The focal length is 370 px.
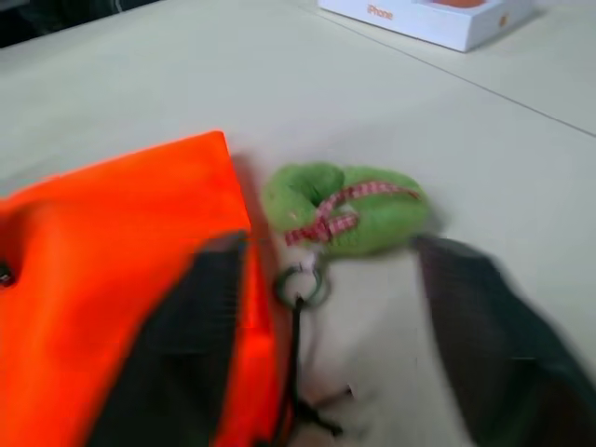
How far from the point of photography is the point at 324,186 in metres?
0.18

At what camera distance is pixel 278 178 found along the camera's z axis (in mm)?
178

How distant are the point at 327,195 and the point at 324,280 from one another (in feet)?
0.14

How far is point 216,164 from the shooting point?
0.672 ft

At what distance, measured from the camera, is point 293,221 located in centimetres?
16.3

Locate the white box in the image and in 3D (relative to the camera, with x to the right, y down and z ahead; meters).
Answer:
[438, 14], at (0.121, -0.174, 0.298)

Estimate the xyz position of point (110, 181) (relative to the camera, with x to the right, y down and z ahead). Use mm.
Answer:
(-99, -23, 199)

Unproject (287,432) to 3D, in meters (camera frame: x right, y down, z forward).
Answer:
(-0.002, 0.071, 0.123)

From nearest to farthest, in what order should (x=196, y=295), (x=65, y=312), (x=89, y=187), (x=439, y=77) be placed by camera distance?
(x=196, y=295) < (x=65, y=312) < (x=89, y=187) < (x=439, y=77)

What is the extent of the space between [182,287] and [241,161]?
0.553 feet

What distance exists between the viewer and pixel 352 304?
0.502 ft

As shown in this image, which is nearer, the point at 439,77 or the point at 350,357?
the point at 350,357

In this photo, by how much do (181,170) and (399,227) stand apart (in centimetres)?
12.0

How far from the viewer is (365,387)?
0.13 meters

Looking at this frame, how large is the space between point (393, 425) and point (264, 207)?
0.11 m

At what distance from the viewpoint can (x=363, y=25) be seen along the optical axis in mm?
365

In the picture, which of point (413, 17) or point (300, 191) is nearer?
point (300, 191)

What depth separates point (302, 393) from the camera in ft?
0.43
